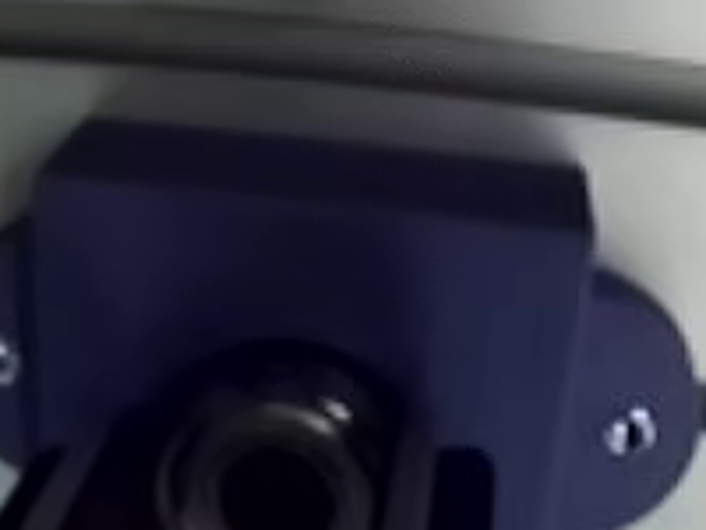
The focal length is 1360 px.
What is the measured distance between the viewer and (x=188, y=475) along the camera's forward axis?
179 mm

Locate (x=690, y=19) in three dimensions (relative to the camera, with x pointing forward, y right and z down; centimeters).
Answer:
(18.3, 4.7, -3.5)

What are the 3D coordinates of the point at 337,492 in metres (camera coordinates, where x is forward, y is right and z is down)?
(0.178, -0.002, 0.030)

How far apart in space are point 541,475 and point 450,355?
0.02 m

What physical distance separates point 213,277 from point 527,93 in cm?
5.3

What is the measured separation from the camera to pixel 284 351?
0.18 m

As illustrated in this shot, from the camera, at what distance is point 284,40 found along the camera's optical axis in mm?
196

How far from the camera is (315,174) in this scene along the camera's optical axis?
7.27 inches

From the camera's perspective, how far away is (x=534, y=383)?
0.18m

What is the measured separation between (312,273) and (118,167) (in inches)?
1.19

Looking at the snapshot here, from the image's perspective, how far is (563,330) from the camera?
0.18 meters

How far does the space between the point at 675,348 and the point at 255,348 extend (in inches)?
2.47

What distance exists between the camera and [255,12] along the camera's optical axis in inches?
7.50

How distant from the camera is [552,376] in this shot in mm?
181

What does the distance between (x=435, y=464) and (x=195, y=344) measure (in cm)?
3.7

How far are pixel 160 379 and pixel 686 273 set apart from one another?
0.260ft

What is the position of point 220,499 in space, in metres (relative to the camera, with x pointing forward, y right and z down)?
(0.181, -0.018, 0.031)

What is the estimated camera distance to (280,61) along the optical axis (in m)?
0.20
